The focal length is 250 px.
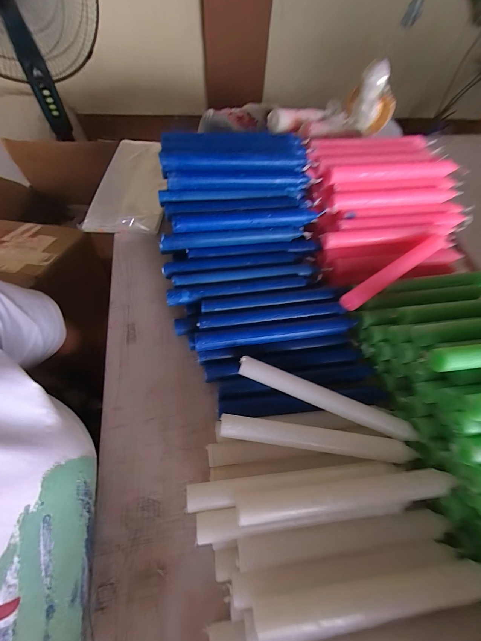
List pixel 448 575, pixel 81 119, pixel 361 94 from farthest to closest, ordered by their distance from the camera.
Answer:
pixel 81 119, pixel 361 94, pixel 448 575

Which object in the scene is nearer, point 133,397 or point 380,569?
point 380,569

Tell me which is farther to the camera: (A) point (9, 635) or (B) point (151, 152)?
(B) point (151, 152)

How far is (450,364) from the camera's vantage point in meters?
0.240

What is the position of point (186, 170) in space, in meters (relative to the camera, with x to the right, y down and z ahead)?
(-0.075, -0.207, 0.354)

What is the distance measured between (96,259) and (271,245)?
0.529m

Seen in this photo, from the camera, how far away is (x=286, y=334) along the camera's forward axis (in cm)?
31.2

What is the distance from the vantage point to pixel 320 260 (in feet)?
1.269

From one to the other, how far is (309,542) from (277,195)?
1.381ft

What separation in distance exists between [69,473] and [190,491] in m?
0.103

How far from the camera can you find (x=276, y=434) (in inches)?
9.88

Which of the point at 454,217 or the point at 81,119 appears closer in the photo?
the point at 454,217

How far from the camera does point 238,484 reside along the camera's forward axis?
9.19 inches

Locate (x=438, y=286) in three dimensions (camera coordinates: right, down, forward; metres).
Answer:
(0.283, -0.048, 0.363)

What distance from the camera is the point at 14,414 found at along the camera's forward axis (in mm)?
185

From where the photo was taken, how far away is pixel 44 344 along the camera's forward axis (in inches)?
11.68

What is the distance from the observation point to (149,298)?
0.373 meters

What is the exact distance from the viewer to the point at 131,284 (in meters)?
0.387

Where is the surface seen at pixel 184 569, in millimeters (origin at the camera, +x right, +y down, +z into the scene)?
(-53, 235, 233)

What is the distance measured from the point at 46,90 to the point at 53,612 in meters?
1.192

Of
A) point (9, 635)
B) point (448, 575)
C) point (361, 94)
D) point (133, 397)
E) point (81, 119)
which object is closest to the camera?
point (9, 635)

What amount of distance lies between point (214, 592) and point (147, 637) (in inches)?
2.41

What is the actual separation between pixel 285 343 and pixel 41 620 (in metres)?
0.298
